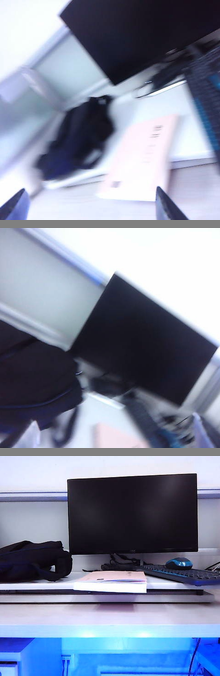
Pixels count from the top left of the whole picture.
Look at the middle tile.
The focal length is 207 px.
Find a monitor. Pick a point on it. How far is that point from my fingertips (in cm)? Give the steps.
Where the fingertips would meet: at (114, 422), depth: about 9.5 cm
Monitor: at (140, 343), depth: about 77.4 cm
Ahead = object depth - fingertip depth = 77.4 - 9.5 = 67.9 cm
Right of the fingertips: about 2.8 cm
Down from the fingertips: about -2.2 cm
Straight-line distance = sqrt(ahead^2 + right^2 + down^2) = sqrt(67.9^2 + 2.8^2 + (-2.2)^2) = 68.0 cm
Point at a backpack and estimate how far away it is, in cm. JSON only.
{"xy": [25, 384], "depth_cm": 41.9}
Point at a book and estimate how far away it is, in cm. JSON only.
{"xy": [115, 437], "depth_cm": 53.1}
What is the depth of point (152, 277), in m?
0.822
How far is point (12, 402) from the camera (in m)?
0.357
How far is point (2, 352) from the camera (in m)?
0.461
